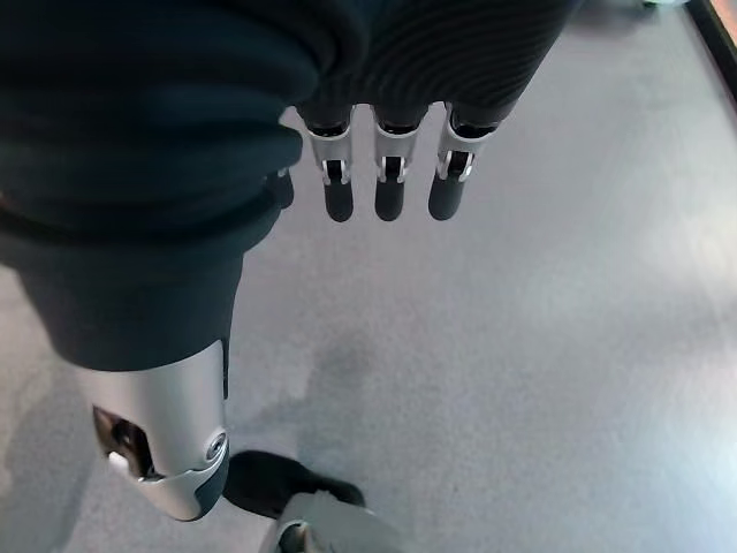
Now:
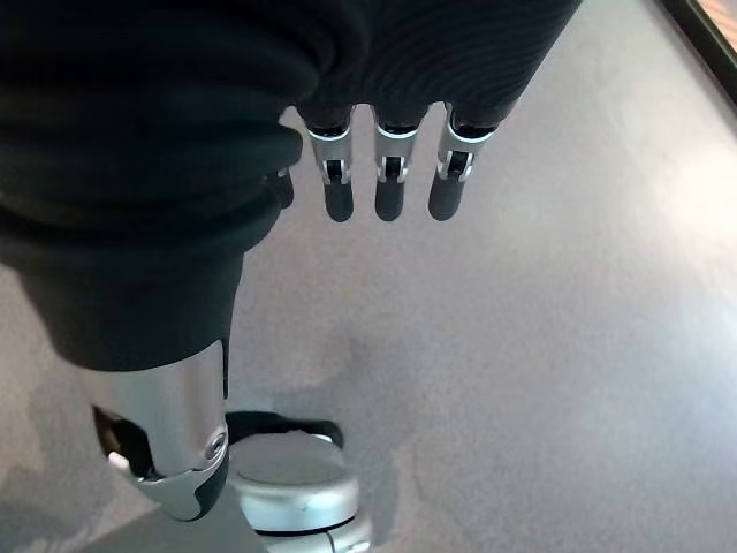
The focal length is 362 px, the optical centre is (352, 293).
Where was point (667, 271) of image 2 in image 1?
[723, 419]
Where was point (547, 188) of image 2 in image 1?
[619, 302]
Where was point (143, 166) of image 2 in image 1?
on the gripper
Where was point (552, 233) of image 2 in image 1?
[617, 349]
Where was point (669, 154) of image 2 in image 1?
out of view
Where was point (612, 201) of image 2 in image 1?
[681, 333]
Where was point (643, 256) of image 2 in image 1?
[702, 398]
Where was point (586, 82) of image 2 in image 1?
[674, 209]
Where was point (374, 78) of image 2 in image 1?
on the gripper
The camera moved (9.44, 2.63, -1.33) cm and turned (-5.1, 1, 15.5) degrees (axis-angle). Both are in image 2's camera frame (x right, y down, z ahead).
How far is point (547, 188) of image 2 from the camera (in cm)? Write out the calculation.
In image 1: (619, 302)
Lens distortion: small
With the camera's turn undone = (619, 302) rotated by (5.1, -1, -15.5) degrees = (601, 199)
Shift in x = 601 - 547 = 54 px
Pixels from centre = 601 - 352 = 249 px
Depth = (focal length * move right - pixels from centre * move ahead) / shift = (362 * 9.44 - 249 * (-1.33)) / 54 = (3417.28 - (-331.17)) / 54 = 3748.45 / 54 = 69.4 cm
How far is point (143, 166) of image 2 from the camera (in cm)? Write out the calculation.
In image 1: it moves with the camera, so can't triangulate
Estimated depth ≈ 5.7 cm
